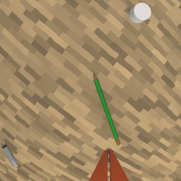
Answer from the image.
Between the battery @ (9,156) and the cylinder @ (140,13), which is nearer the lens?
Pretty sure it's the cylinder.
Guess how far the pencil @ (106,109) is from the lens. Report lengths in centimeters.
Maybe 25.2 cm.
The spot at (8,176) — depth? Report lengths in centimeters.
The camera is 31.1 cm from the spot at (8,176).
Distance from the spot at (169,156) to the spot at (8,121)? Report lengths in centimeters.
I'd say 34.0 cm.
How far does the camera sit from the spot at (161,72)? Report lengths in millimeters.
I'd say 243 mm.
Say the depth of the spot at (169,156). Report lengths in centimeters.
That's 28.9 cm.
